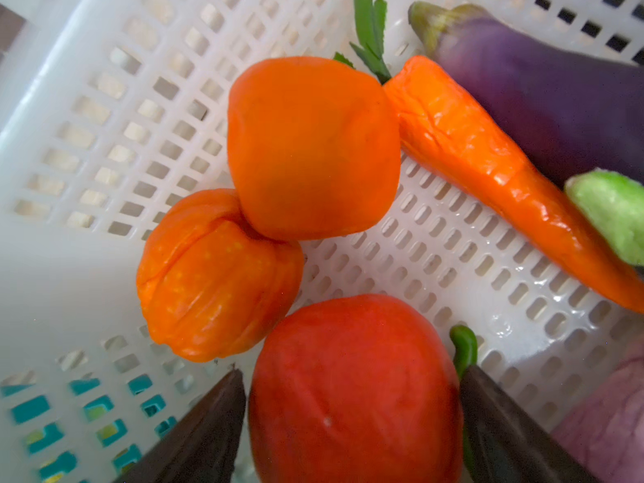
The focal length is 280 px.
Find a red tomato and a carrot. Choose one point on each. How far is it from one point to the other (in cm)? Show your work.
Red tomato: at (353, 400), depth ≈ 7.5 cm
Carrot: at (501, 175), depth ≈ 11.3 cm
Offset across the image ≈ 8.9 cm
Depth offset = 11.3 - 7.5 = 3.8 cm
Straight-line distance = sqrt(offset across the image^2 + depth offset^2) = sqrt(8.9^2 + 3.8^2) = 9.7 cm
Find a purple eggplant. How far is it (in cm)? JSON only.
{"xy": [587, 102], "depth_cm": 9.5}
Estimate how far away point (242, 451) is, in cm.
11.0
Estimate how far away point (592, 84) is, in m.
0.095
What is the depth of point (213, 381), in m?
0.126
